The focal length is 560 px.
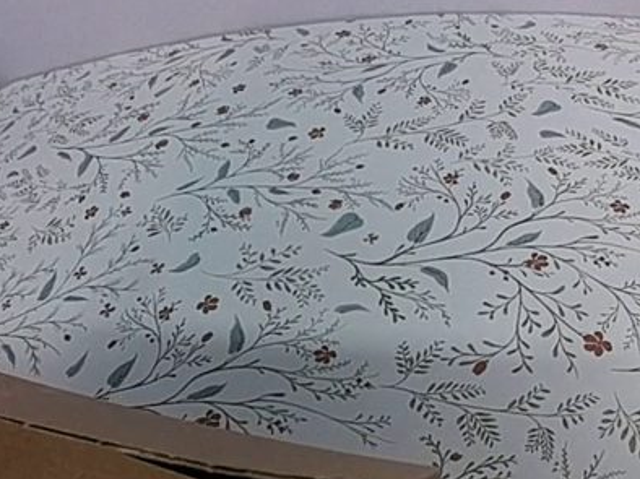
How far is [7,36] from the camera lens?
2.492 feet

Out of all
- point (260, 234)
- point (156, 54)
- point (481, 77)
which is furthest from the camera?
point (156, 54)

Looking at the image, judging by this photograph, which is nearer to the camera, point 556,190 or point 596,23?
point 556,190

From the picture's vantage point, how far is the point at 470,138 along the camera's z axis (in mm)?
469

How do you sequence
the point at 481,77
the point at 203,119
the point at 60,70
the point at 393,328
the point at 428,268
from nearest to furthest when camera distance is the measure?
the point at 393,328 < the point at 428,268 < the point at 481,77 < the point at 203,119 < the point at 60,70

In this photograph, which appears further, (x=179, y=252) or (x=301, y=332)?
(x=179, y=252)

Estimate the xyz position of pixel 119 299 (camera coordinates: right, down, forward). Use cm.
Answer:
(-16.6, 4.7, 43.7)

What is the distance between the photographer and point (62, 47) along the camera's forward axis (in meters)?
0.769

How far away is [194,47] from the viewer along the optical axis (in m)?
0.710

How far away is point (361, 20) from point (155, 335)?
1.519ft

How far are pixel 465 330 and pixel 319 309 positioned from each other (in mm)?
103

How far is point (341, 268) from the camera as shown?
406mm

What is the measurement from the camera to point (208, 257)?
0.444 meters

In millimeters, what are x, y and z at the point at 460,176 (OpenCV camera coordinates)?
(114, -53, 442)

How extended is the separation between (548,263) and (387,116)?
0.220 m

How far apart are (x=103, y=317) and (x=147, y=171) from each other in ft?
0.575

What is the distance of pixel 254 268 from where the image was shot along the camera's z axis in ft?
1.393

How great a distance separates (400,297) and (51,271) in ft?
1.068

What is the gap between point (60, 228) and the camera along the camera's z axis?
521mm

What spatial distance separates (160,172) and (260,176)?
114 mm

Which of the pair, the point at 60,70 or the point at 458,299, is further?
the point at 60,70

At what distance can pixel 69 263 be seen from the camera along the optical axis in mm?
481

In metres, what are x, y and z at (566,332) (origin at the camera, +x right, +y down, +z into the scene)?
(0.160, 0.058, 0.331)
